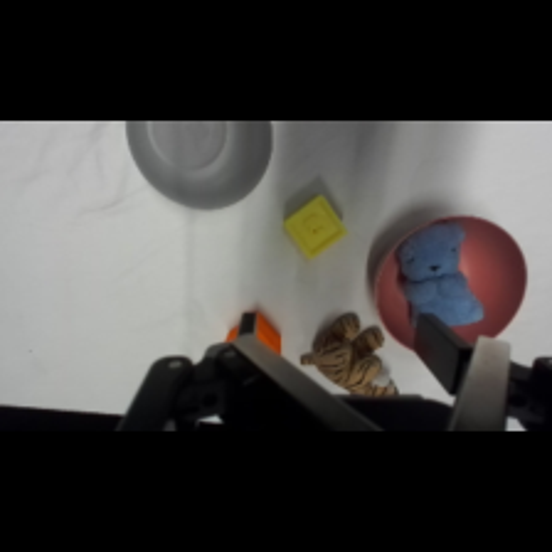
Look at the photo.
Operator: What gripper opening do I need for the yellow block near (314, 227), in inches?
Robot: Around 2.2 inches.
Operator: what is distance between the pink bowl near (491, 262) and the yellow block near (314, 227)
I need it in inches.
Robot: Around 9.7 inches.
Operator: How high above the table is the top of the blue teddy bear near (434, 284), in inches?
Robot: Around 2.5 inches.
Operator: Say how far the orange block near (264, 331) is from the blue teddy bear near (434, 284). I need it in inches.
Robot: Around 8.7 inches.
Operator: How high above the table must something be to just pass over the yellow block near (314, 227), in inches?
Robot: Around 1.9 inches.
